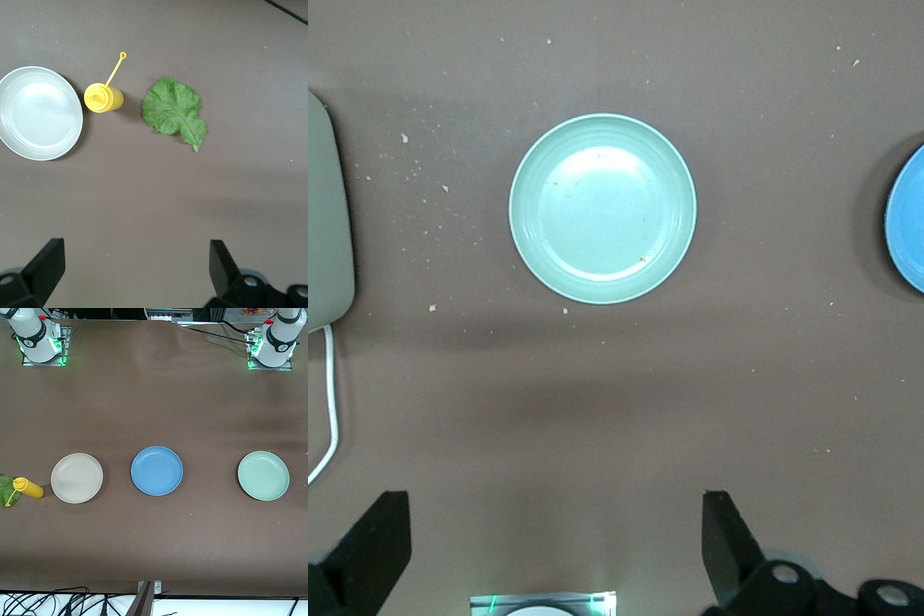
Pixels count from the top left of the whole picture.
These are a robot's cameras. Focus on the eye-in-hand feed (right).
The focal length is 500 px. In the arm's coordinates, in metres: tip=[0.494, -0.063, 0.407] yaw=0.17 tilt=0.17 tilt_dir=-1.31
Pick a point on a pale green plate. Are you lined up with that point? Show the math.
Pale green plate: pixel (604, 206)
Where the gripper would land: (574, 276)
Gap right in the image ≈ 0.034 m
Gap up in the image ≈ 0.075 m
Image right, in the arm's axes = (cos(yaw), sin(yaw)) = (cos(0.17), sin(0.17)) = (0.986, 0.169)
Image up, in the arm's axes = (-sin(yaw), cos(yaw)) = (-0.169, 0.986)
Move = gap right * image right + gap up * image up = 0.034 * (0.986, 0.169) + 0.075 * (-0.169, 0.986) = (0.021, 0.080) m
Target = tip + move = (0.494, -0.063) + (0.021, 0.080) = (0.515, 0.017) m
Length of the move = sqrt(0.021^2 + 0.080^2) = 0.083 m
Lined up (within 0.02 m)? 0.083 >= 0.02, so no
